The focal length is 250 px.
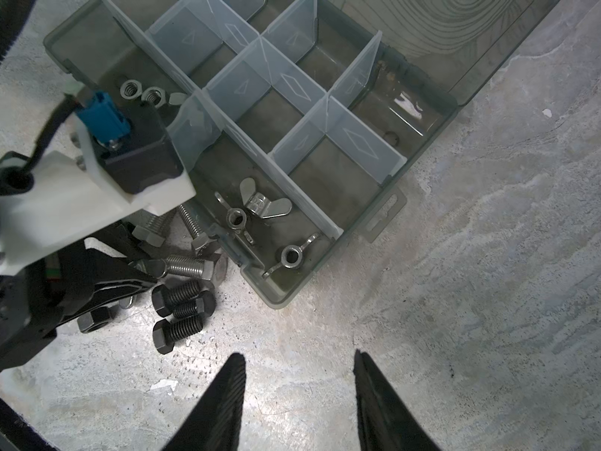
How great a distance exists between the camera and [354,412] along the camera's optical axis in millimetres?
199

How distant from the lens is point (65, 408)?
206 mm

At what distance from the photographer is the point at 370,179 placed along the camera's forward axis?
22.9 centimetres

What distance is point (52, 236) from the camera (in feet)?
0.374

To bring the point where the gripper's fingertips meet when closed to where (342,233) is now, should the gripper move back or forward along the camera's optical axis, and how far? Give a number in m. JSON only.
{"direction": "forward", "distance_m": 0.072}

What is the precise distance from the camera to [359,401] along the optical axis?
0.088 meters

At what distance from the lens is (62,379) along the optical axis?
0.210 m

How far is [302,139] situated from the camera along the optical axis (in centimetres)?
20.2

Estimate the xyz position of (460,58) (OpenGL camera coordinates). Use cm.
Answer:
(15.6, 15.3, -24.9)

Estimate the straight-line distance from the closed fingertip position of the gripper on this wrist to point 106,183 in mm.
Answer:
108

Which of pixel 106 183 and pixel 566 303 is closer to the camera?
pixel 106 183

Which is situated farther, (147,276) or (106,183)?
(147,276)

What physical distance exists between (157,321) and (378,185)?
214 mm

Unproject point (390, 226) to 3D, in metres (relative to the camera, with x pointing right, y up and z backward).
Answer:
(0.078, -0.001, -0.223)

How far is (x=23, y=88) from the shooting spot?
26.3 centimetres

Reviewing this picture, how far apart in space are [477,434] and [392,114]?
0.827ft

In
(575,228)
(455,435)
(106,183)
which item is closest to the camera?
(106,183)

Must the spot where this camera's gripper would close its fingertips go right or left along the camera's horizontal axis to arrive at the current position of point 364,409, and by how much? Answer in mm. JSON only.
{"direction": "right", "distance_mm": 22}

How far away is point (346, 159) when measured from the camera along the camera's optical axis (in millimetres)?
233

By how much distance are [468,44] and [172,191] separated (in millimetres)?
302

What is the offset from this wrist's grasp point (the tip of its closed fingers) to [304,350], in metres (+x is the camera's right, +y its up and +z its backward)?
(0.006, -0.046, -0.113)

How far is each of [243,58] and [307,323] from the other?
0.205 meters

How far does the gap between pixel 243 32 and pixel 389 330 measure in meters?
0.261

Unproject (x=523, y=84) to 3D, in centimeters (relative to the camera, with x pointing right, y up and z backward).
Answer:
(21.3, 12.7, -24.4)

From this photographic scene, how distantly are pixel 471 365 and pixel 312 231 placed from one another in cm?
15.8

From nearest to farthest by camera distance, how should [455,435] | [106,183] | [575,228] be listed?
1. [106,183]
2. [455,435]
3. [575,228]
